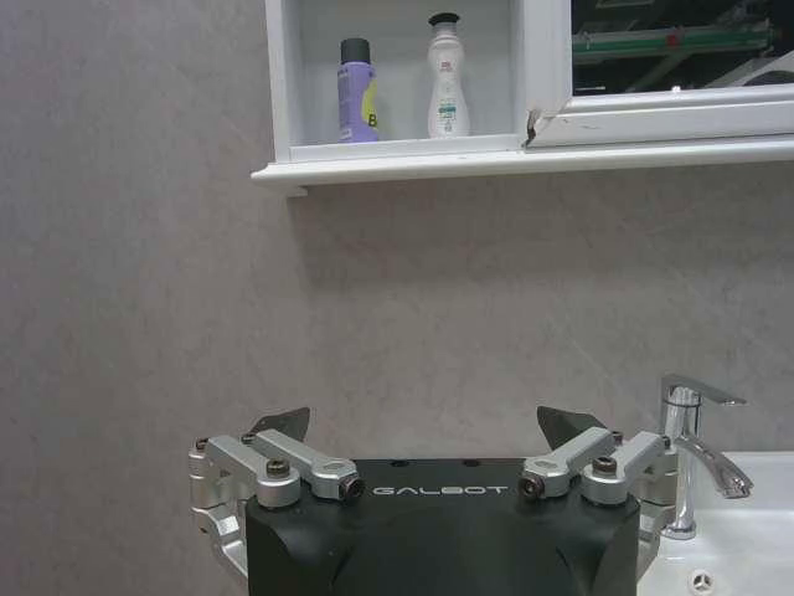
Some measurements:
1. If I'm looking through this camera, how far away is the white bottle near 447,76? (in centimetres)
55.8 cm
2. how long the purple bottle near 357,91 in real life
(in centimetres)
11.4 cm
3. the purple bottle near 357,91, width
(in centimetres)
3.7 cm
